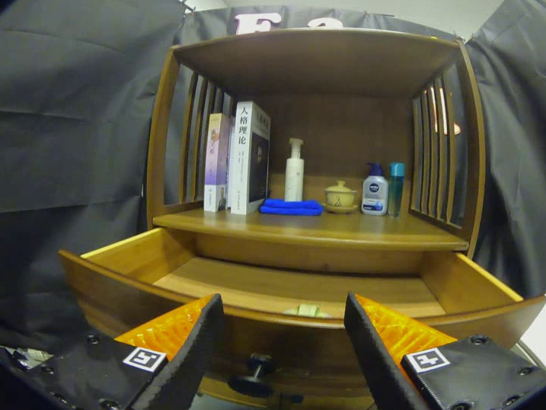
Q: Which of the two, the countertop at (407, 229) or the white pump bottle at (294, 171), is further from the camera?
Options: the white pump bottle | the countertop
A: the white pump bottle
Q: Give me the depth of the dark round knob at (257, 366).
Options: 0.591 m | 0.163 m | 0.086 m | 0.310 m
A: 0.163 m
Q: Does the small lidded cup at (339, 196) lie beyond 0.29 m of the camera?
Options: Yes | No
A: Yes
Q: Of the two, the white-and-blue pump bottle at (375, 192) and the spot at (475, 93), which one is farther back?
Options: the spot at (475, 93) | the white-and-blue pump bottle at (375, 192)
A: the white-and-blue pump bottle at (375, 192)
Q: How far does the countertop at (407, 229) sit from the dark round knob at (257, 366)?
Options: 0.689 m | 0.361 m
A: 0.361 m
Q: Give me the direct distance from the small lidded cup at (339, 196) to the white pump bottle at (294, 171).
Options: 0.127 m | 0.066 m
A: 0.127 m
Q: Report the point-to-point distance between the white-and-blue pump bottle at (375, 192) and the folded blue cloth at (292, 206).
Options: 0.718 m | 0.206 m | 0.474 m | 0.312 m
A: 0.206 m
